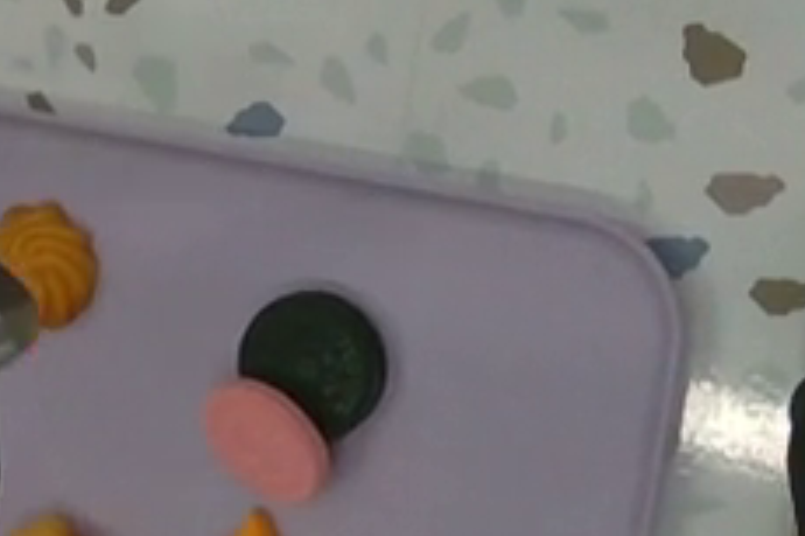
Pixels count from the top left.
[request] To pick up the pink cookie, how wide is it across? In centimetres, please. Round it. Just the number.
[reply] 4
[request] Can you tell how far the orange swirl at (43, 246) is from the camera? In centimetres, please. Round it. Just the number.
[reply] 45
